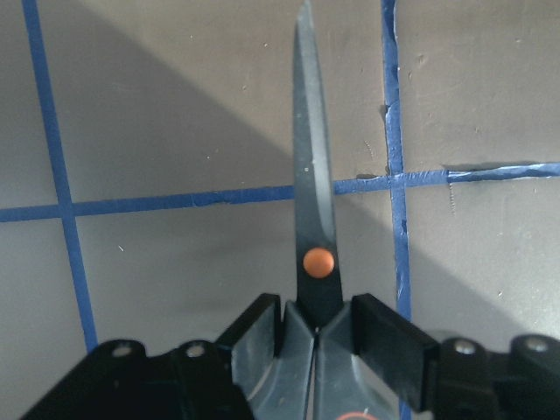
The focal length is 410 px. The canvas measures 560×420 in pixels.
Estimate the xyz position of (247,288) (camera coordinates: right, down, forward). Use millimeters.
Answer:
(-30, 59, 305)

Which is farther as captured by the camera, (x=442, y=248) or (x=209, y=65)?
(x=442, y=248)

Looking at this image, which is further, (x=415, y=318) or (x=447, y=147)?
(x=415, y=318)

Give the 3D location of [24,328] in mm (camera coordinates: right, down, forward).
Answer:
(-201, 91, 311)

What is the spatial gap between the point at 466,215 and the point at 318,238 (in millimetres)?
191

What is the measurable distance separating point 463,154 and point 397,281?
4.02 inches

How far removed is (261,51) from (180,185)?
10.8cm

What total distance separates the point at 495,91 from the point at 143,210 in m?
0.260

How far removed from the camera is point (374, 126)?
283mm

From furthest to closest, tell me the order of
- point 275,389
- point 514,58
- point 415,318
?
point 415,318, point 514,58, point 275,389

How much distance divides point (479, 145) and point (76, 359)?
0.338 meters

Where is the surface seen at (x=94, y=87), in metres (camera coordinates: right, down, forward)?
(-0.132, -0.083, 0.280)

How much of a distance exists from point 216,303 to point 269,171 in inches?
4.19

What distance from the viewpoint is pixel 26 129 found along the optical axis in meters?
0.286

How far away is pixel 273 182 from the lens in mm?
291

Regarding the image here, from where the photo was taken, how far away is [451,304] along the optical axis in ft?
1.004

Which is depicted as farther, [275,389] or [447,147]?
[447,147]

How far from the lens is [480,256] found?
0.299m

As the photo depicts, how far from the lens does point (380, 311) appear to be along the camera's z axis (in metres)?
0.128

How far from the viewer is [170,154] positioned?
0.944ft

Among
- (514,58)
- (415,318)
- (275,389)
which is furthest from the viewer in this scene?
(415,318)

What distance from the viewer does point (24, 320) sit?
310 mm

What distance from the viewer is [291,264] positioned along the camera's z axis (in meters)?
0.301
